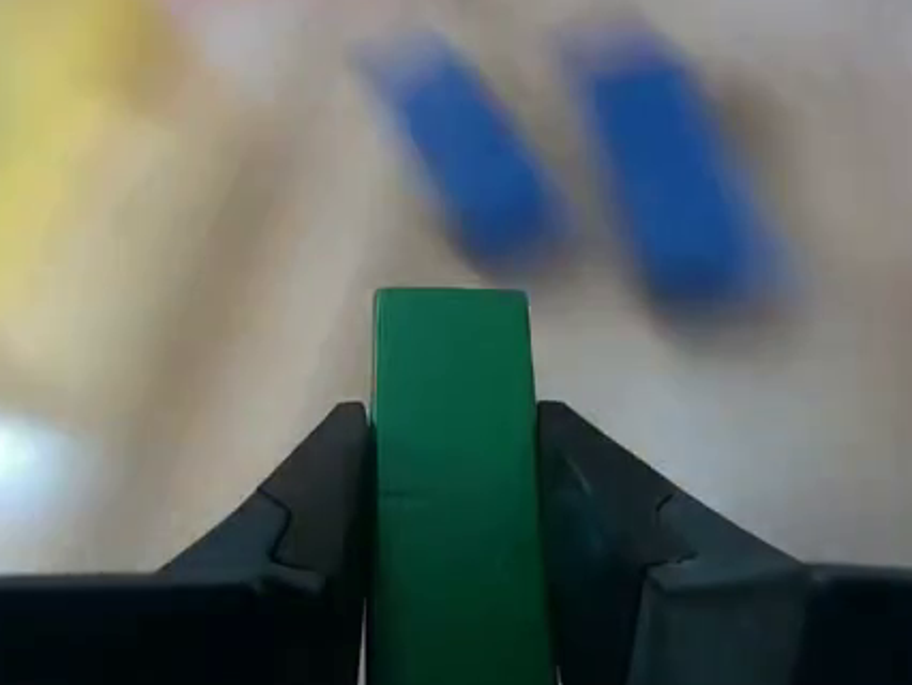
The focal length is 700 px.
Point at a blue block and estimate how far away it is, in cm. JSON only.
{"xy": [497, 204], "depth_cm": 16.2}
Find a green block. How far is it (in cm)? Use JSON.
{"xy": [459, 645], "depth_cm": 8.2}
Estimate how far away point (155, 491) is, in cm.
17.4
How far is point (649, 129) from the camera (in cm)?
16.1
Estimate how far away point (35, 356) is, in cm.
21.3
